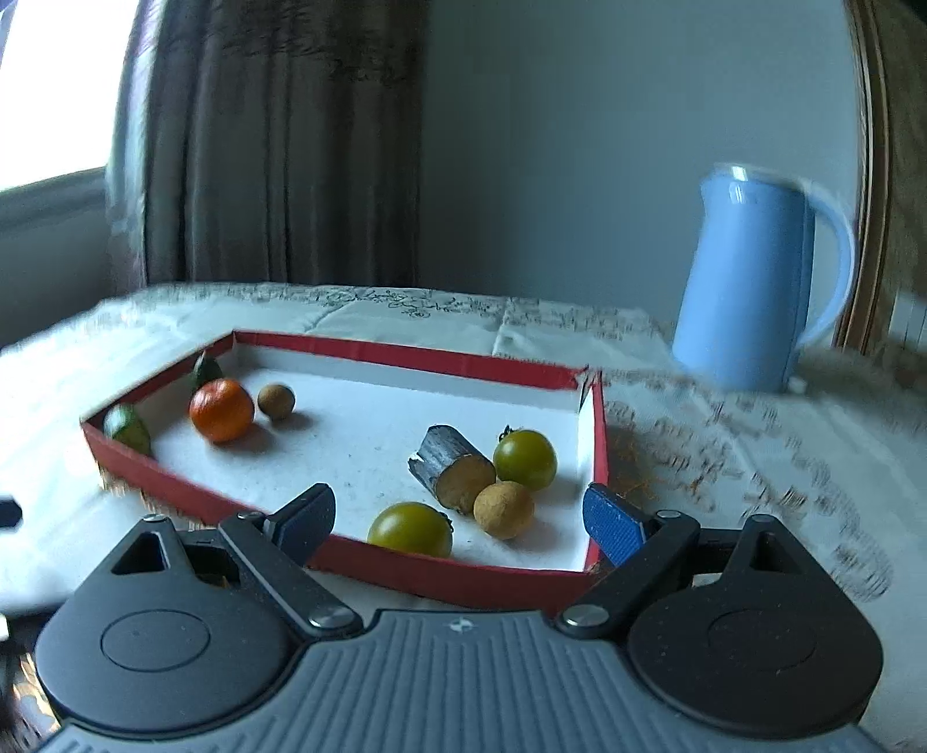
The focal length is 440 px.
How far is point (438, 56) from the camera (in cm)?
108.6
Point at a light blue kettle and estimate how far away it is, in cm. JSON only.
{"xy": [741, 331], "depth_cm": 37.4}
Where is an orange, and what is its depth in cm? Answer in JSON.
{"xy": [220, 411], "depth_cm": 24.8}
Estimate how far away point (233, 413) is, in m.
0.253
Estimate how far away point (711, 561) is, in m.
0.081
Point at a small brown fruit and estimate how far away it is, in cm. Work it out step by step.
Pixel: (503, 508)
Edges: (483, 529), (525, 488)
Size in the image = √((525 - 483)² + (529 - 488)²) = 59 px
Actual size ≈ 2.8 cm
Distance from the camera = focal length × actual size / size in the image = 440 × 2.8 / 59 = 20.9 cm
